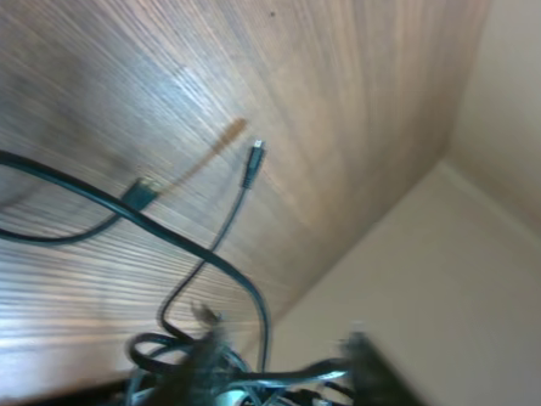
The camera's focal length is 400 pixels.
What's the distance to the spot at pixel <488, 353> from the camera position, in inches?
Approximately 33.9 inches.
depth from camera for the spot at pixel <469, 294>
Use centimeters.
Around 90.0 centimeters.
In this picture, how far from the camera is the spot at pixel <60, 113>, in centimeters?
Roughly 22.4 centimeters from the viewpoint.
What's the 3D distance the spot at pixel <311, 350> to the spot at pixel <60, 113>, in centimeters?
My estimate is 88.9 centimeters.
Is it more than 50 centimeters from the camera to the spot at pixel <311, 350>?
Yes.
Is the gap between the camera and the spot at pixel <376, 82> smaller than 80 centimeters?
Yes.
